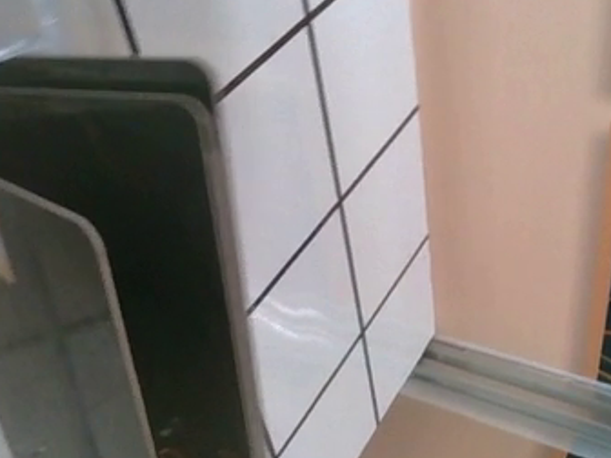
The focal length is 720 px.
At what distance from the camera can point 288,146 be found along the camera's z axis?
32.2 cm

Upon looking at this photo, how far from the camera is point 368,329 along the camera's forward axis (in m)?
0.445

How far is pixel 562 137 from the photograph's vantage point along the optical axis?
435mm

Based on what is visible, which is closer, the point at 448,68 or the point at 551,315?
the point at 448,68

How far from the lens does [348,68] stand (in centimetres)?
35.3

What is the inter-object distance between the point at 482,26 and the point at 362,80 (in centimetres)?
9.0

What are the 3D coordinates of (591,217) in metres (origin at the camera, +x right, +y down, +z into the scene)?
(0.176, -0.007, 0.460)

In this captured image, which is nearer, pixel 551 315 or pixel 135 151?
pixel 135 151

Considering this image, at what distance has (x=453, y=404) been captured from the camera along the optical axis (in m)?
0.583

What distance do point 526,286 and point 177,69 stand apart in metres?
0.469

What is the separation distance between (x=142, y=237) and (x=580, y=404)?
52.1 cm

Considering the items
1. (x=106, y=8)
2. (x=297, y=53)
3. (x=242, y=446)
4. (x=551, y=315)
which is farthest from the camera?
(x=551, y=315)

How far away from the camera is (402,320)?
1.608ft

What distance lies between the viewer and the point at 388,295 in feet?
1.505

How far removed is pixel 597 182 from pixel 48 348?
399 millimetres

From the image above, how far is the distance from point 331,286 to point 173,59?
31.1 centimetres

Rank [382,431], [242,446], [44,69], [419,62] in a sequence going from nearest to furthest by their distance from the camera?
[44,69] < [242,446] < [419,62] < [382,431]

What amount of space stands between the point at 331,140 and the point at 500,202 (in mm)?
173

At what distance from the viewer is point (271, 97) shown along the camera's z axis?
30.3cm

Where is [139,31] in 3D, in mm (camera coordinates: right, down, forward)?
(-54, -64, 231)

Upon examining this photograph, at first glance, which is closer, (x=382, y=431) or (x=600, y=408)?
(x=600, y=408)

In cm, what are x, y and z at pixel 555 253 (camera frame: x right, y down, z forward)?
(16.4, 1.7, 48.9)

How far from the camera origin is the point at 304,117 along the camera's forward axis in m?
0.329
